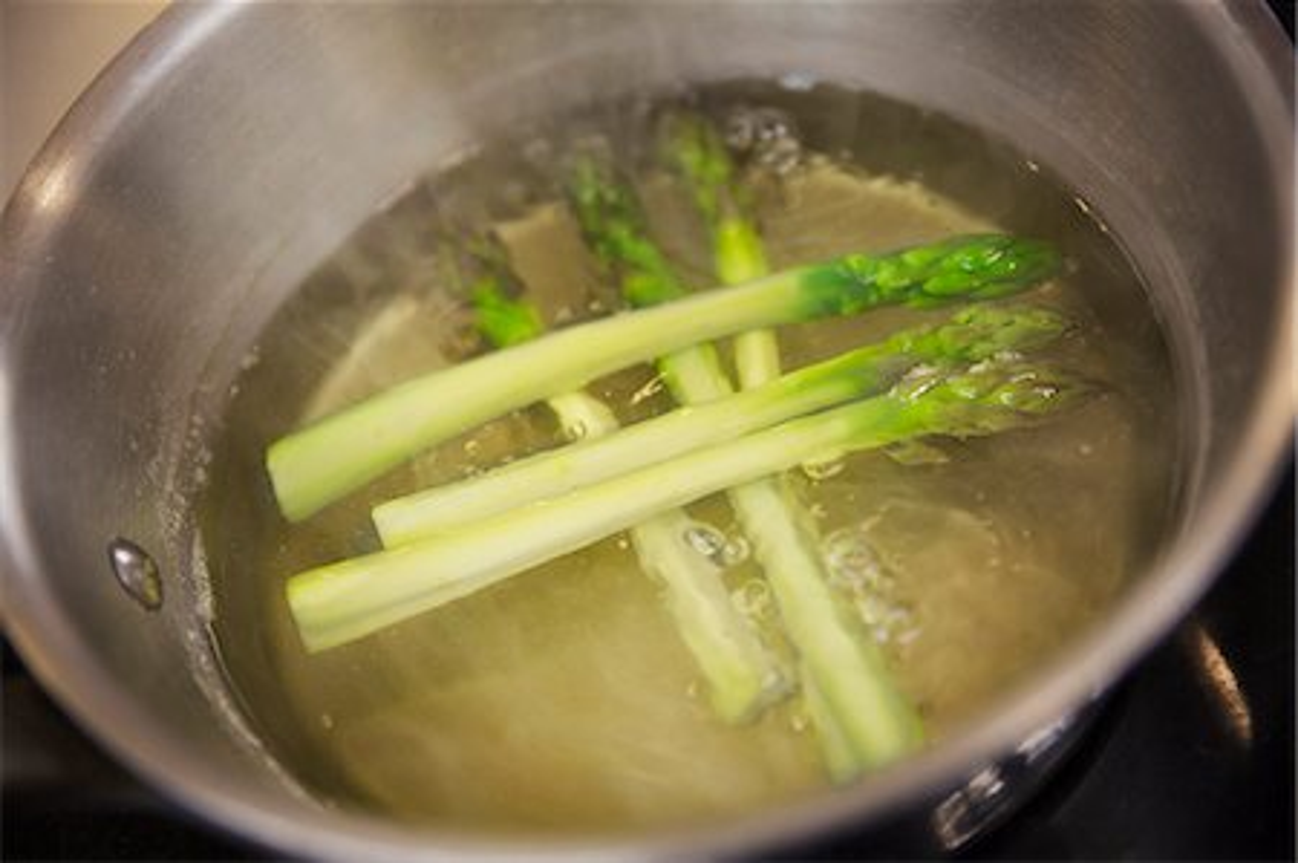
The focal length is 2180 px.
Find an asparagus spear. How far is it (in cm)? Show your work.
Position in the image: (659, 492)
Edge pixels: (295, 613), (1080, 382)
Size in pixels = sqrt((1080 - 295)**2 + (613 - 382)**2) = 818 px
Physical size ~ 14.7 cm
Depth = focal length * physical size / size in pixels = 2180 * 14.7 / 818 = 39.2 cm
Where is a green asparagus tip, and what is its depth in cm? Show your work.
Position in the image: (933, 275)
Edge pixels: (809, 290), (1057, 258)
Size in pixels = sqrt((1057 - 809)**2 + (290 - 258)**2) = 250 px
Physical size ~ 4.8 cm
Depth = focal length * physical size / size in pixels = 2180 * 4.8 / 250 = 41.9 cm
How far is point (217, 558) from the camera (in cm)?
41.3
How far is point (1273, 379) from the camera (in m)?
0.324
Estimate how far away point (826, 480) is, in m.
0.400
